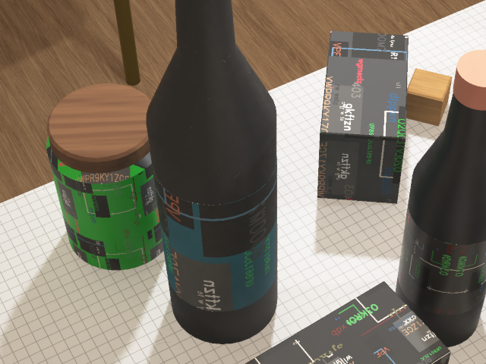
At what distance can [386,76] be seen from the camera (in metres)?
0.778

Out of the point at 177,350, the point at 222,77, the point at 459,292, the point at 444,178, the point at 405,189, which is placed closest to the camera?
the point at 222,77

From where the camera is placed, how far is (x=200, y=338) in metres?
0.712

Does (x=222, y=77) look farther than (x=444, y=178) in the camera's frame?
No

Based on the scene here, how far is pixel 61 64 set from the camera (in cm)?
201.4

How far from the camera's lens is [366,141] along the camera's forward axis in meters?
0.742

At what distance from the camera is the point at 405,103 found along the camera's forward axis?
2.487 feet

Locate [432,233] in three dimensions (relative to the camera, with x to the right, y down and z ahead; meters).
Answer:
(0.114, 0.031, 0.620)

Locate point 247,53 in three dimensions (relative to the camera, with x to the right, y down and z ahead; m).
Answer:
(0.010, -0.253, 2.022)

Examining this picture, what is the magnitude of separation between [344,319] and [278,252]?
0.469ft

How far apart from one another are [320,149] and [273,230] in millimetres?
119

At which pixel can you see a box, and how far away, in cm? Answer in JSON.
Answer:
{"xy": [364, 117], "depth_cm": 74.9}

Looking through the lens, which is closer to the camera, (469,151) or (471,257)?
(469,151)

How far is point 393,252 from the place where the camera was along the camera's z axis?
29.88 inches

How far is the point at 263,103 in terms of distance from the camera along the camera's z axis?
0.579m

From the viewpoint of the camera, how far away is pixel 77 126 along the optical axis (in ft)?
2.243

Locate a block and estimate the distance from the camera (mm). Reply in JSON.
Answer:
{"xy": [427, 96], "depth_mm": 824}

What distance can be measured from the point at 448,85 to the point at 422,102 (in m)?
0.026

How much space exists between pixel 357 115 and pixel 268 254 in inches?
5.77
